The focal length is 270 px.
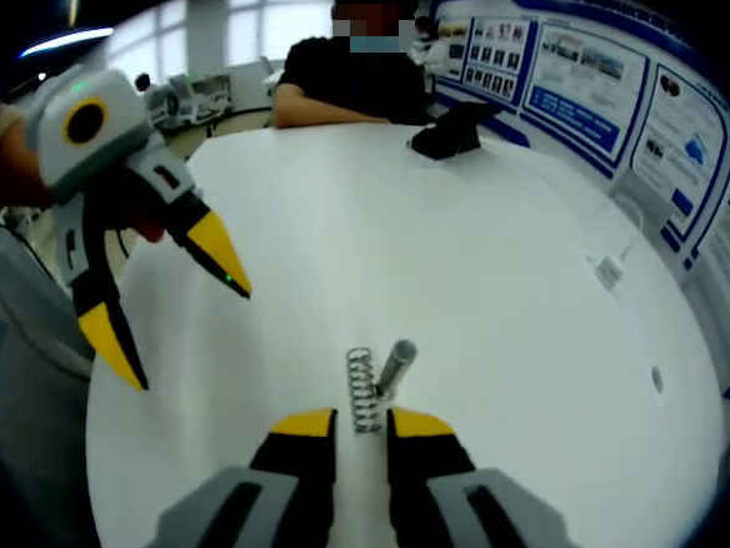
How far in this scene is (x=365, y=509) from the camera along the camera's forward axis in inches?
3.96

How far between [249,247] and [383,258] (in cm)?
12.5

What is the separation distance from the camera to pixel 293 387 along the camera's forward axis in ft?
0.49

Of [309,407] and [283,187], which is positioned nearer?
[309,407]

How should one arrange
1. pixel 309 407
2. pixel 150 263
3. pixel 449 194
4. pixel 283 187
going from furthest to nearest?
pixel 449 194 > pixel 283 187 > pixel 150 263 > pixel 309 407

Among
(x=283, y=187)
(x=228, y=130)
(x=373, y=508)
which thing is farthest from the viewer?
(x=228, y=130)

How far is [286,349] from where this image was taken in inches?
6.52

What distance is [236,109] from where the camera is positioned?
11.084ft

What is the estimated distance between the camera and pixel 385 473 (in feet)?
0.38

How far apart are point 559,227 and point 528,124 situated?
2.47 metres

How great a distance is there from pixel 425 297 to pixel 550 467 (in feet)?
0.56

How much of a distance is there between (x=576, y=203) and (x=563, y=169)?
0.974ft

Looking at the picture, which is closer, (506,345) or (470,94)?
(506,345)

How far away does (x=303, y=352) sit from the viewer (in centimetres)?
16.6

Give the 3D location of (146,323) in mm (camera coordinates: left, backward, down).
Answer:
(180, -160, 38)

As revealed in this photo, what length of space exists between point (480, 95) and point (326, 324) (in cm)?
346.3

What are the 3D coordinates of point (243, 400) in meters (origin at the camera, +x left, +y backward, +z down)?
(0.076, -0.137, 0.078)

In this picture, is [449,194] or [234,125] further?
[234,125]

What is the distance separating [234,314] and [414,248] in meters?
0.17

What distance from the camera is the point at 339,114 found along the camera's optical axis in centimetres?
51.6

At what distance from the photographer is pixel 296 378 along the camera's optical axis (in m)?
0.15

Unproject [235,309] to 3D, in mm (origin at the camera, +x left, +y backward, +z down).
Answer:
(98, -182, 26)

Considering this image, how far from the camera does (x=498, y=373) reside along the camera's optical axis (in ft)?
0.54
